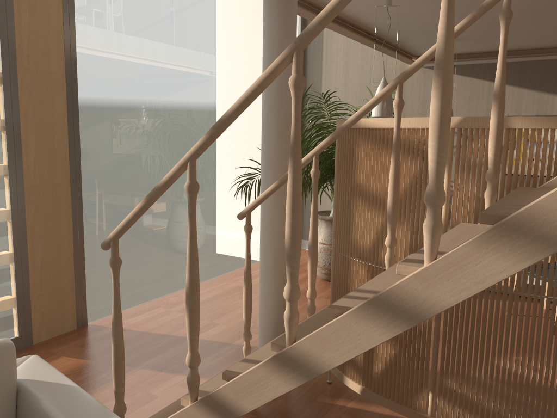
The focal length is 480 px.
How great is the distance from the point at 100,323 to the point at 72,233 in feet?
2.60

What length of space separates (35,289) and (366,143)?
2584 millimetres

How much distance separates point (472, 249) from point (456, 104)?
4716 millimetres

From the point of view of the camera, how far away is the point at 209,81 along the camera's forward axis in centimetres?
490

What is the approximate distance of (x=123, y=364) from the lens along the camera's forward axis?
2026mm

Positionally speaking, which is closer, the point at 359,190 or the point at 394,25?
the point at 359,190

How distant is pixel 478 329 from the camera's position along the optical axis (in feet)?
7.44

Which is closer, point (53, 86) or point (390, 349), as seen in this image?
point (390, 349)

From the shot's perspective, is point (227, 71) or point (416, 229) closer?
point (416, 229)

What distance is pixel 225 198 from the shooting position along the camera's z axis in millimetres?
5295

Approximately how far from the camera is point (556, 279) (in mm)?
2102

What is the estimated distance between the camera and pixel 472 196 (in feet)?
7.27

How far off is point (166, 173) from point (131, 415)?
2.37 metres

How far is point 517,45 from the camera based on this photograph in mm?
4817

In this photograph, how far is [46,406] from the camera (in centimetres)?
171

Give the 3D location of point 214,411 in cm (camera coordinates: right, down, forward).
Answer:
(-23, 72, 172)

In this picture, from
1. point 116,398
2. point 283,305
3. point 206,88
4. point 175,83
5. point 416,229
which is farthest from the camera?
point 206,88

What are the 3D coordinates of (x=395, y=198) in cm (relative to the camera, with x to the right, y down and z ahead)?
(54, -5, 225)

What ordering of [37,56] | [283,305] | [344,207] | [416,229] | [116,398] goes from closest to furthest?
[116,398], [416,229], [344,207], [283,305], [37,56]

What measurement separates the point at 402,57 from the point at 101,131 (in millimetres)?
3196

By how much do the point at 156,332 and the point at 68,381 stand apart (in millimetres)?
1938

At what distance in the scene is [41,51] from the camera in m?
3.36

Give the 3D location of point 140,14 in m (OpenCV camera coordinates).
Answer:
(-1.17, -1.64, 4.07)
